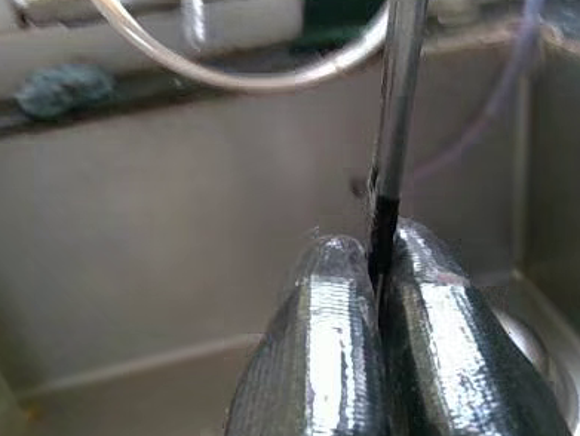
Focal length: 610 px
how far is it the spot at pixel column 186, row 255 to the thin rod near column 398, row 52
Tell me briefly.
41.1 cm
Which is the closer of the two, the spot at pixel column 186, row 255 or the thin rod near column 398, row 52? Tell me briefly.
The thin rod near column 398, row 52 is the nearer one.
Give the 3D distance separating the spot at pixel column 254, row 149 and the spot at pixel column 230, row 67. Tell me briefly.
My estimate is 6.0 cm.
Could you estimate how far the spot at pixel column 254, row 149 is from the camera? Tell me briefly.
The depth is 43.8 cm.
